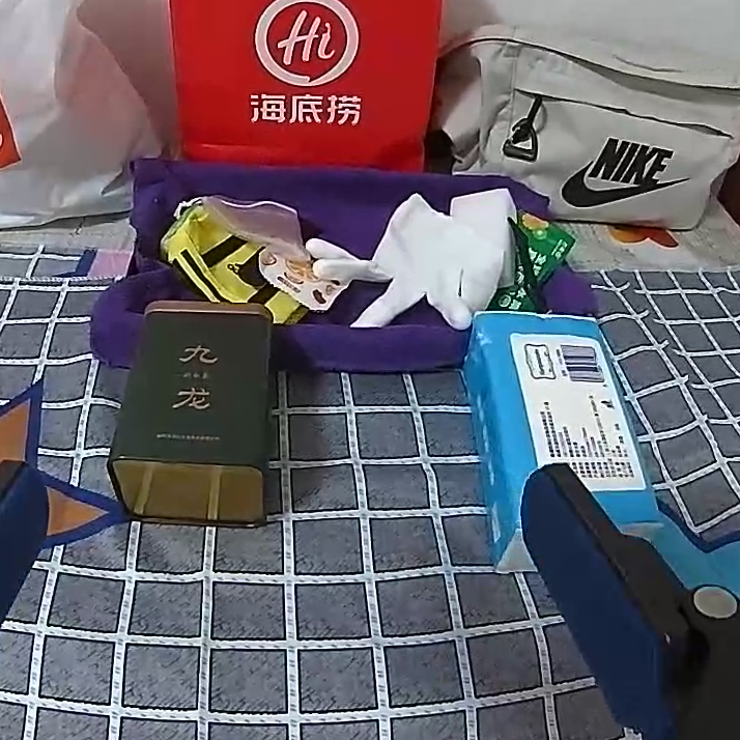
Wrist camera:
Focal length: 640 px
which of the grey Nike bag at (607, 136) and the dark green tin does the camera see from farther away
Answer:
The grey Nike bag.
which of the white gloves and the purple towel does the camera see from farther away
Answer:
The purple towel.
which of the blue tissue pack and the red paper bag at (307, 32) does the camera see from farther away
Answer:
The red paper bag.
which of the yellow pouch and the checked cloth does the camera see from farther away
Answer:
The yellow pouch.
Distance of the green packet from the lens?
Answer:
About 47.8 centimetres.
